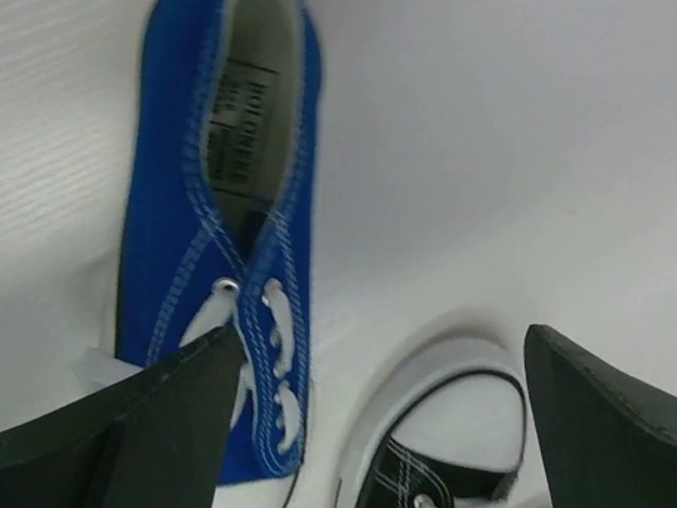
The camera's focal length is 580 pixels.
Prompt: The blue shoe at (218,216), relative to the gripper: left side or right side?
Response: Left.

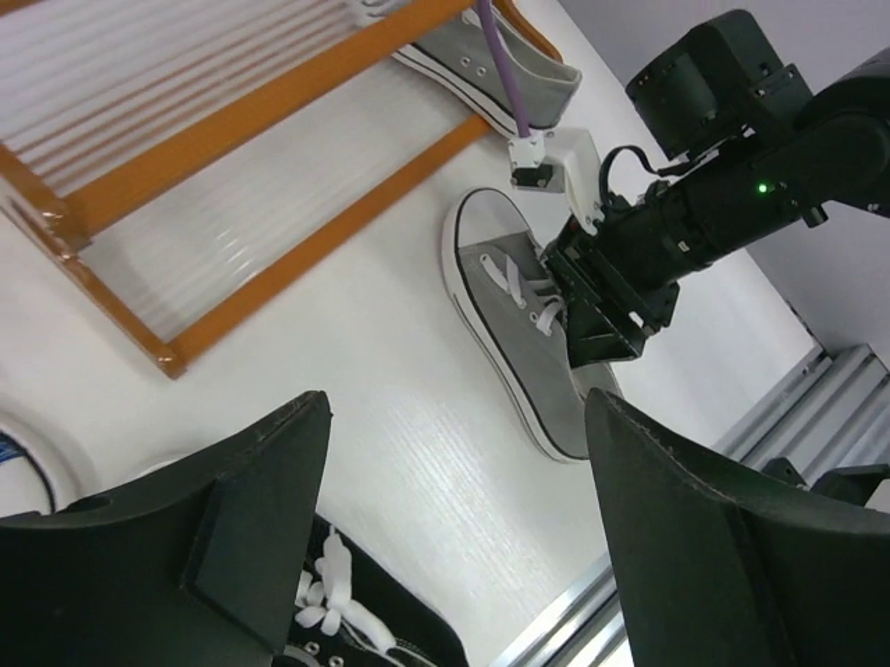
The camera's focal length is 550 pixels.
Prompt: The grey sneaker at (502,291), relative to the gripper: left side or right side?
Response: Right.

